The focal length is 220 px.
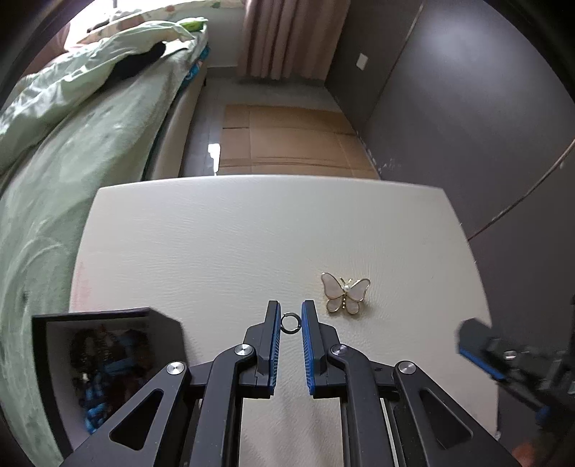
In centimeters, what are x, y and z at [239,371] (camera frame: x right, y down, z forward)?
(-1.8, 4.5, 7.1)

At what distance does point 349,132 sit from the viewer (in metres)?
1.013

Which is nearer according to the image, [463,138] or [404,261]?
[404,261]

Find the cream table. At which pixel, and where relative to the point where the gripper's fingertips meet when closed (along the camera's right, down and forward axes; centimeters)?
[234, 234], offset (-4.4, -4.7, 4.3)

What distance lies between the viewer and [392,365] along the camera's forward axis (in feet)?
0.486

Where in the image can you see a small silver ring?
(290, 322)

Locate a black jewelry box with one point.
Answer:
[104,359]

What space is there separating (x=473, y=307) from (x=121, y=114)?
0.577m

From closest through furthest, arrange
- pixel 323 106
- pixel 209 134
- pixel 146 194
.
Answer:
pixel 146 194 < pixel 209 134 < pixel 323 106

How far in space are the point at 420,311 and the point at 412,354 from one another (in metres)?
0.040

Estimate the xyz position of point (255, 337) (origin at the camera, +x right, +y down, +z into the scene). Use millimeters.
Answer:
(-15, 39, 94)

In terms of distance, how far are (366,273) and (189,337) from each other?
0.147 m

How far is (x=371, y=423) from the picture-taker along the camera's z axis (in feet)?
0.147

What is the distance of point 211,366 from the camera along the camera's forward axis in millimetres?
72

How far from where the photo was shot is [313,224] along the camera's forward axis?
190mm

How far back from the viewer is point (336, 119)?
1049 millimetres

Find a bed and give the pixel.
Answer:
[72,144]

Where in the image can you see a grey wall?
(467,126)

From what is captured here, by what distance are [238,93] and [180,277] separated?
1.297 m

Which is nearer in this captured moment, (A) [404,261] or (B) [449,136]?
(A) [404,261]

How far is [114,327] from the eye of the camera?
0.092 metres

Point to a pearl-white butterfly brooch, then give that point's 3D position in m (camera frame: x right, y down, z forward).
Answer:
[345, 293], at (0.043, 0.033, 0.165)

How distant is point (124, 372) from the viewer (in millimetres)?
86
